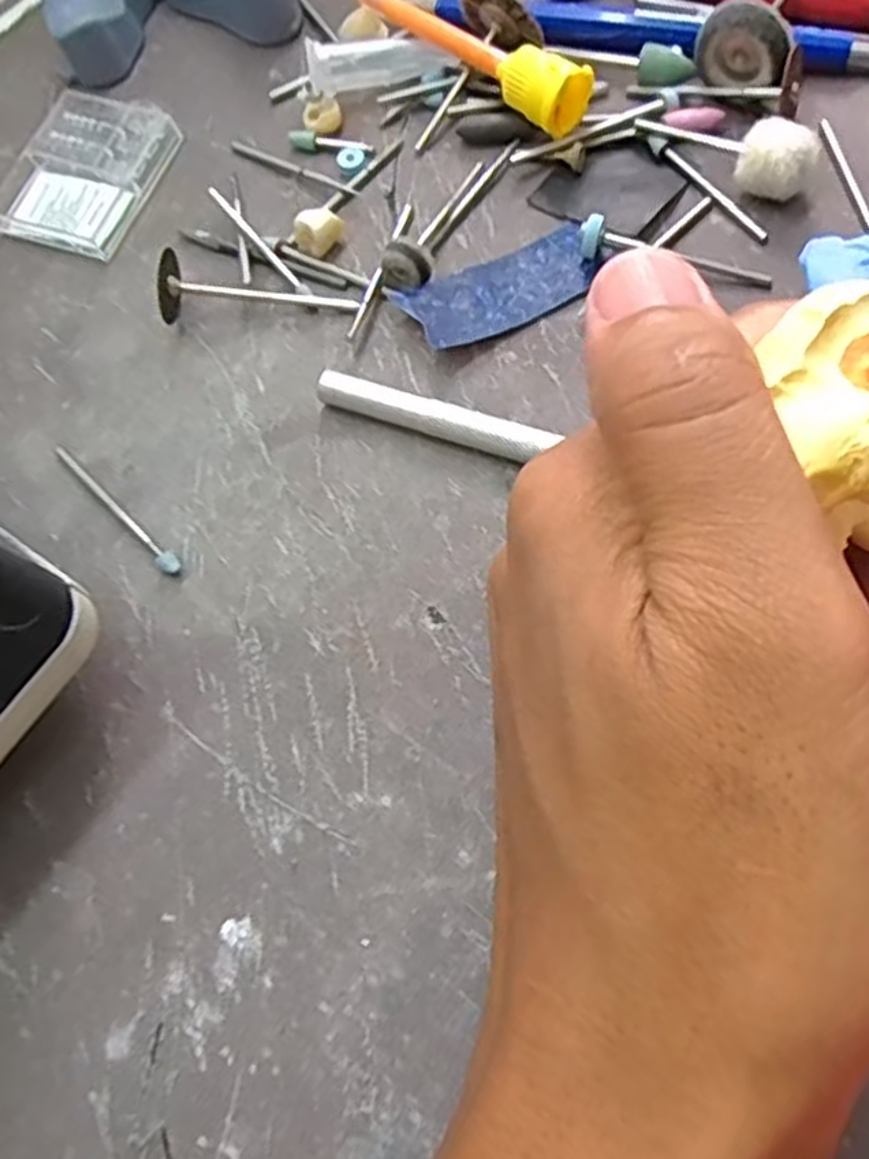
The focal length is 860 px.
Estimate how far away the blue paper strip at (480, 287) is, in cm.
20.7
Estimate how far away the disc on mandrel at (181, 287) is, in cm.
20.6
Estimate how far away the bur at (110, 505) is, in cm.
19.4
